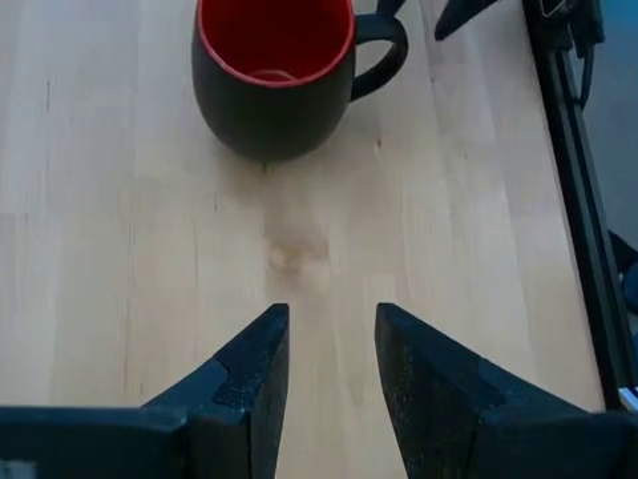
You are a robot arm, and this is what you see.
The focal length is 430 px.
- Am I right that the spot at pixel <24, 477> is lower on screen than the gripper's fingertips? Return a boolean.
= true
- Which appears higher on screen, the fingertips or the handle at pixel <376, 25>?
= the handle at pixel <376, 25>
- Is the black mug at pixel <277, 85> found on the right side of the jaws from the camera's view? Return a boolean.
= false
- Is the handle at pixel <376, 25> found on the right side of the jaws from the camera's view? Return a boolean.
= true
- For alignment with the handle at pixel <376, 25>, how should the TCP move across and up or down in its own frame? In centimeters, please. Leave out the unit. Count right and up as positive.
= 4.0, 9.0
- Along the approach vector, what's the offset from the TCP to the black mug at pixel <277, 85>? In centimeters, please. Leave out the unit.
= 13.8
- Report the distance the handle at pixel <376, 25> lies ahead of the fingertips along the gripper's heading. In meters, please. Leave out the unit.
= 0.184
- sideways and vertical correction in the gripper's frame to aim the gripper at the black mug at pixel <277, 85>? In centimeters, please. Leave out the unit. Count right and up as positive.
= -1.8, 5.6
